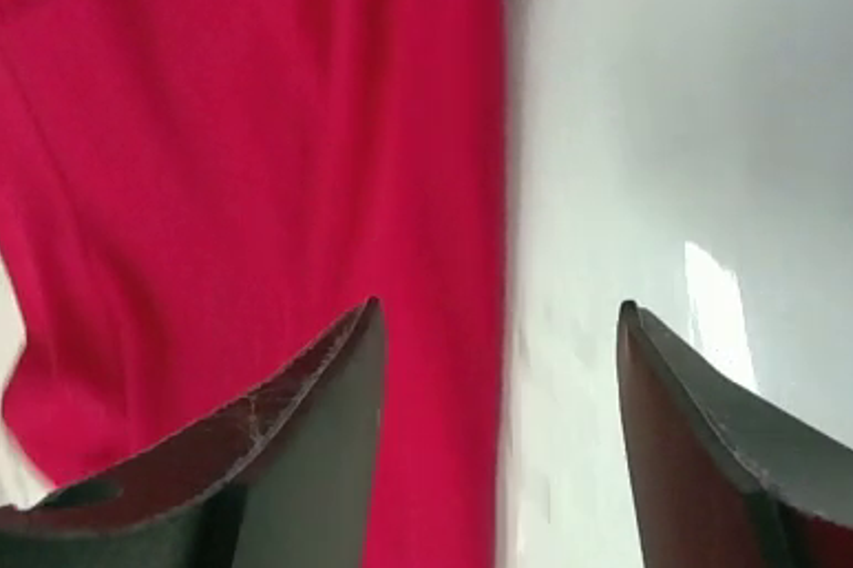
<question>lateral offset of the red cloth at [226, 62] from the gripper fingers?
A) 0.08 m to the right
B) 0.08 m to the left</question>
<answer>B)</answer>
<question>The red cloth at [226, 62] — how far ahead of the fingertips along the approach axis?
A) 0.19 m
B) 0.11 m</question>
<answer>B)</answer>
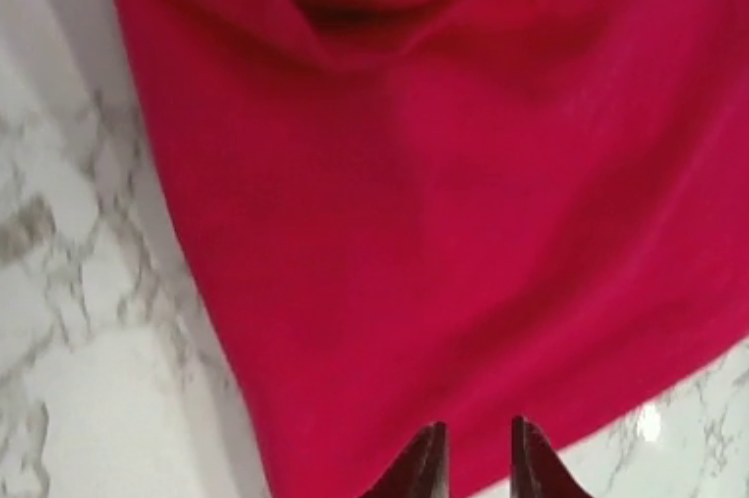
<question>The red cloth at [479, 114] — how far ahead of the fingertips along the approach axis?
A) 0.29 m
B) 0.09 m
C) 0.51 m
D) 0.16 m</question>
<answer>B)</answer>
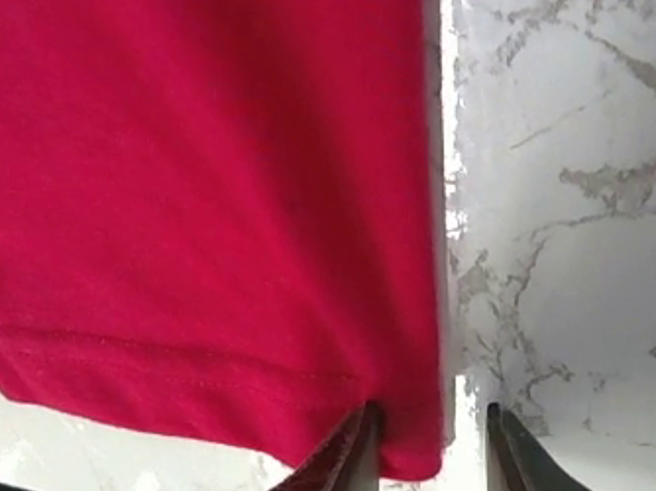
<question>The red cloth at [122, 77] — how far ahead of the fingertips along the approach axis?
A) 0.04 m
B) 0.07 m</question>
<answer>A)</answer>
